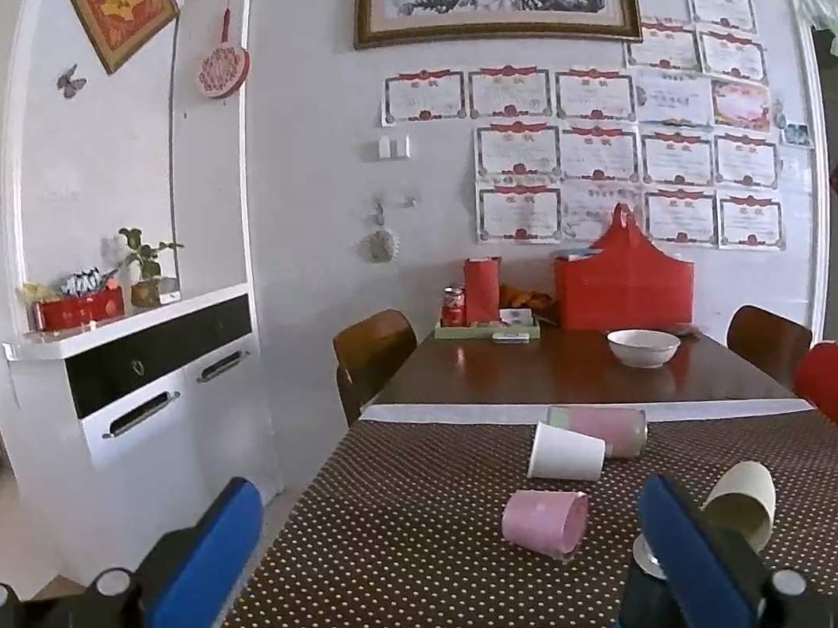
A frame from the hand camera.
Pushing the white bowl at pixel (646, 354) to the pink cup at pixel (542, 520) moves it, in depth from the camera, closer
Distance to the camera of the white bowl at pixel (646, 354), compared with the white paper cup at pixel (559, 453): farther.
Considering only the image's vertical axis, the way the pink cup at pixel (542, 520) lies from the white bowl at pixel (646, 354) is down.
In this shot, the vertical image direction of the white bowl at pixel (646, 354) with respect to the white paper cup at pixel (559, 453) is up.
